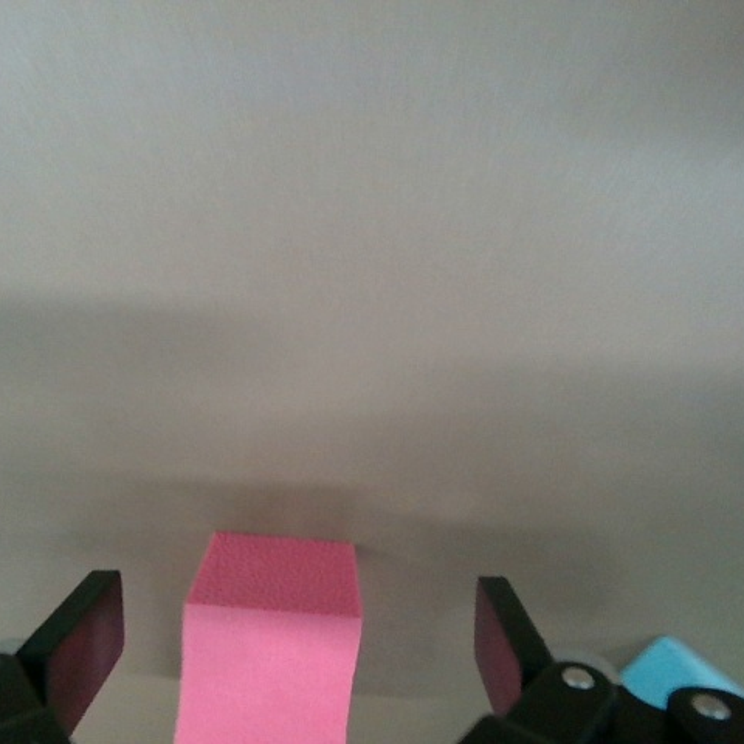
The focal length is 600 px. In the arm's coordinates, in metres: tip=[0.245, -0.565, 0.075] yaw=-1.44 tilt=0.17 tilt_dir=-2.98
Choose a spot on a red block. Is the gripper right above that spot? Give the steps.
Red block: pixel (268, 636)
Where the gripper would land: (300, 605)
Error right in the image ≈ -0.007 m
Error up in the image ≈ -0.001 m
Image right, in the arm's axes = (cos(yaw), sin(yaw)) = (cos(-1.44), sin(-1.44)) = (0.130, -0.991)
Image up, in the arm's axes = (-sin(yaw), cos(yaw)) = (0.991, 0.130)
Move = error right * image right + error up * image up = -0.007 * (0.130, -0.991) + (-0.001) * (0.991, 0.130) = (-0.002, 0.007) m
Target = tip + move = (0.245, -0.565) + (-0.002, 0.007) = (0.243, -0.558) m
Length of the move = sqrt((-0.002)^2 + 0.007^2) = 0.007 m
Lined up (within 0.02 m)? 0.007 < 0.02, so yes
